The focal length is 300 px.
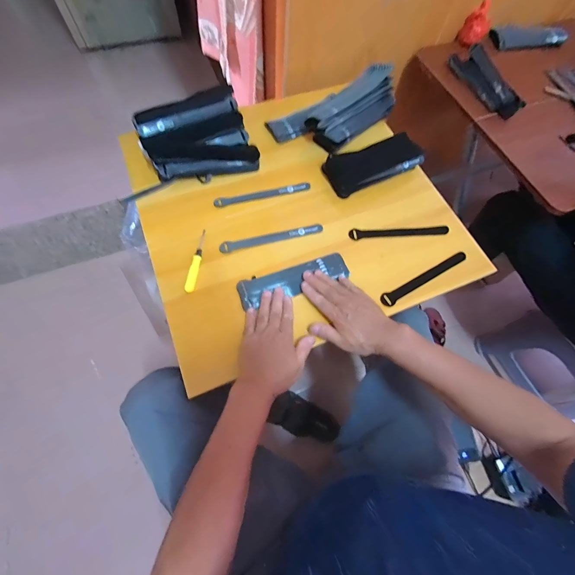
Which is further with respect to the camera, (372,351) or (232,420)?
(372,351)

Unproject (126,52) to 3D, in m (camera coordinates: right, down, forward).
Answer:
(-0.831, -1.214, 1.528)

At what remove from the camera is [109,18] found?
1398 mm

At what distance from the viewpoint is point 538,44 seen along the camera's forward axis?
83.2 cm

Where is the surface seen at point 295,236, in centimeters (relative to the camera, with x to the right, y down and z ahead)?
(1.5, -9.8, 57.1)

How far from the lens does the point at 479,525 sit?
29.0 centimetres

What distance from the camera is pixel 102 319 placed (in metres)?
1.02

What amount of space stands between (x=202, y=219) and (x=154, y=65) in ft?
5.18

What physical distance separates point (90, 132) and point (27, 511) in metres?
2.30

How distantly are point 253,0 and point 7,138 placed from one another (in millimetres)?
2102

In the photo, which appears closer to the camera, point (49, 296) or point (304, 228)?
point (304, 228)

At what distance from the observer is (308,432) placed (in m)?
0.86

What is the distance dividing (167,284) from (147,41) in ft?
5.52

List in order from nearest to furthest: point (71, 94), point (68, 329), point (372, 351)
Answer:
point (372, 351), point (68, 329), point (71, 94)

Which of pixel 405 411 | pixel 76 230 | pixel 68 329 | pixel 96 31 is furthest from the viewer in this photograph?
pixel 96 31

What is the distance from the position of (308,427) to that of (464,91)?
97.1 centimetres

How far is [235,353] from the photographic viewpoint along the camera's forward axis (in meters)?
0.48

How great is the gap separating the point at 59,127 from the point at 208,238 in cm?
228.3

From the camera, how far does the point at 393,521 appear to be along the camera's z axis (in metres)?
0.32

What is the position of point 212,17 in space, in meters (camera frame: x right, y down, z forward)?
(-0.196, -0.700, 0.767)

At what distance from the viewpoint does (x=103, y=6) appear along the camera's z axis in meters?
1.36

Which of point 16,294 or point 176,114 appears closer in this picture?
point 176,114

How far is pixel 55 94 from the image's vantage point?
193.7 centimetres
